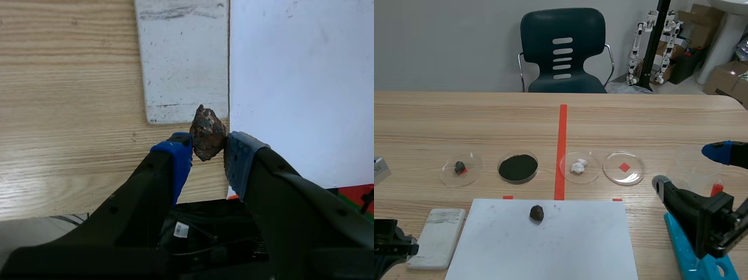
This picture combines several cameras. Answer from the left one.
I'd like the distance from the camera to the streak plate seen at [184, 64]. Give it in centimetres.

15.8

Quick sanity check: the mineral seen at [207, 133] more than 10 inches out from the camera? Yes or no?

No.

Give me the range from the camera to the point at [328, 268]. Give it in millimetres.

50

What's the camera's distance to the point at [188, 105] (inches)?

6.6

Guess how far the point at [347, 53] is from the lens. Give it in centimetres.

18.5

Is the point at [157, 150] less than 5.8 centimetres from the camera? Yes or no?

No.

